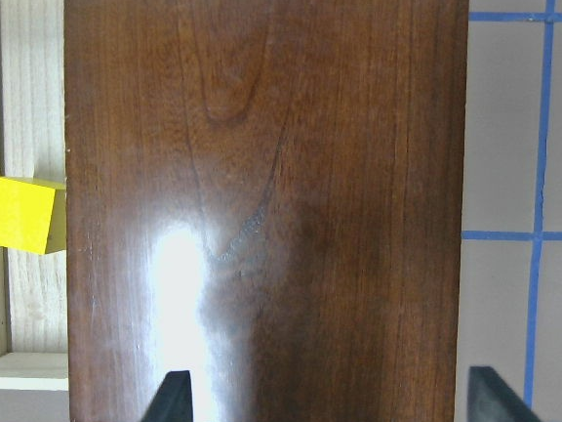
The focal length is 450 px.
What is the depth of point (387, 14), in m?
0.286
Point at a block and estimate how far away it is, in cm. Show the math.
Location: (25, 220)
Edges: (23, 249), (32, 178)
Apparent span = √((32 − 23)² + (249 − 178)²) = 72 px
Physical span ≈ 5.4 cm
Depth = focal length × physical span ÷ apparent span = 450 × 5.4 ÷ 72 = 33.8 cm
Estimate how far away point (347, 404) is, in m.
0.301
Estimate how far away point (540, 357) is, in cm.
51.7
